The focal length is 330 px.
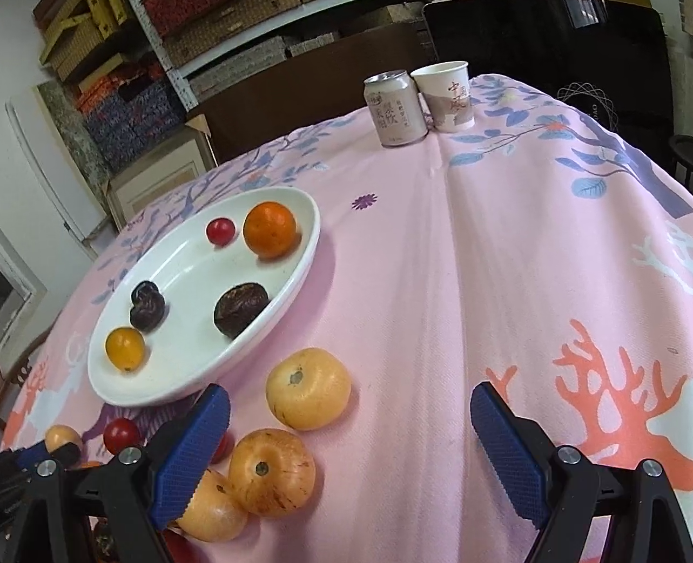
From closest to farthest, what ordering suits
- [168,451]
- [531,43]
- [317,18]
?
1. [168,451]
2. [531,43]
3. [317,18]

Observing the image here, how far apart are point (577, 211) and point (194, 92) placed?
1.353 metres

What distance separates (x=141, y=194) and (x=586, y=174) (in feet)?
4.996

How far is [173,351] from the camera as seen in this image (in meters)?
0.241

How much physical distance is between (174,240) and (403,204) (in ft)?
0.868

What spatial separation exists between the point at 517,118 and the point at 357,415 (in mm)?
370

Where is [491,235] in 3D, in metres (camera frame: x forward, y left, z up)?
(0.208, -0.097, 0.032)

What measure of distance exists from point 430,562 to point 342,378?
9.5 cm

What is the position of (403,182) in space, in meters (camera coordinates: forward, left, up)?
(0.314, -0.056, 0.097)

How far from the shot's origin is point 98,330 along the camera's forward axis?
0.876 feet

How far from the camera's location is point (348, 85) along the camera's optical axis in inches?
38.93

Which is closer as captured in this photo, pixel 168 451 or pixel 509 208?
pixel 168 451

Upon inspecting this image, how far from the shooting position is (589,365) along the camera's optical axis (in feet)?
0.400

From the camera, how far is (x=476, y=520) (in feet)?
0.324

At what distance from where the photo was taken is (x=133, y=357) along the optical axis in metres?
0.228

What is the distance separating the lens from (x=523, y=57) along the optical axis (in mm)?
771

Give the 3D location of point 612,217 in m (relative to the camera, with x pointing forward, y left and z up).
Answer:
(0.174, -0.185, 0.047)

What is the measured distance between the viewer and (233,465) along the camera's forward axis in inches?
5.12

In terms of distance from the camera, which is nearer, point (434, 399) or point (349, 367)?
point (434, 399)

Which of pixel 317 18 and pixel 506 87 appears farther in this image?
pixel 317 18

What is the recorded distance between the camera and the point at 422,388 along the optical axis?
0.155 metres

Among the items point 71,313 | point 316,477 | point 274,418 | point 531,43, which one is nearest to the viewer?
point 316,477

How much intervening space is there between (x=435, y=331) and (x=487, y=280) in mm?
45
